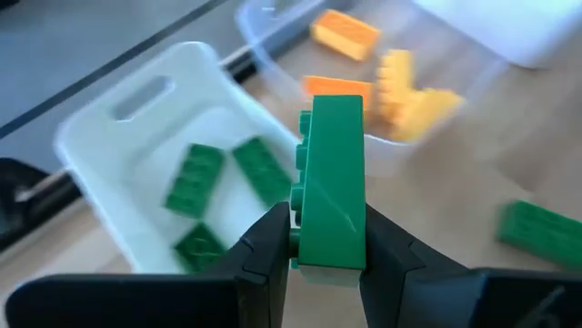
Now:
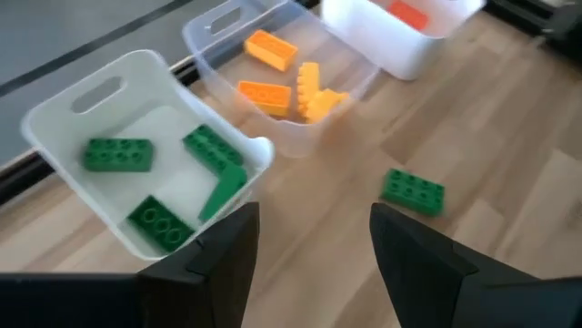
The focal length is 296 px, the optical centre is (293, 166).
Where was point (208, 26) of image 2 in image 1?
[270, 8]
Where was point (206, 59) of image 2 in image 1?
[266, 49]
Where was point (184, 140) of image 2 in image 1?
[234, 153]
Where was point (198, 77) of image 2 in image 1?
[255, 72]
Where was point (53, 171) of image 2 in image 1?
hidden
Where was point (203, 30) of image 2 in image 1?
[261, 13]
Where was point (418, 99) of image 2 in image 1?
[553, 96]
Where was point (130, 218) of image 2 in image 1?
[175, 247]
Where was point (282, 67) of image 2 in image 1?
[359, 57]
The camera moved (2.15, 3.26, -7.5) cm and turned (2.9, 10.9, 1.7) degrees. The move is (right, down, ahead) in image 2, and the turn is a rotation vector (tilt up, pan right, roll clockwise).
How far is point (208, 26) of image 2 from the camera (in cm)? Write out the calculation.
Same point in image 1: (270, 8)
Lens distortion: small
Without the rotation = (270, 8) rotated by (-2.9, -10.9, -1.7) degrees = (209, 23)
Parallax in y = 23 − 26 = -3 px, too small to triangulate
Depth by eye ≈ 35.5 cm
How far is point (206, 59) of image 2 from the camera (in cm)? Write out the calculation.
Same point in image 1: (266, 49)
Lens distortion: small
Without the rotation = (266, 49) rotated by (-2.9, -10.9, -1.7) degrees = (205, 64)
Parallax in y = 64 − 59 = 5 px, too small to triangulate
Depth by eye ≈ 38.8 cm
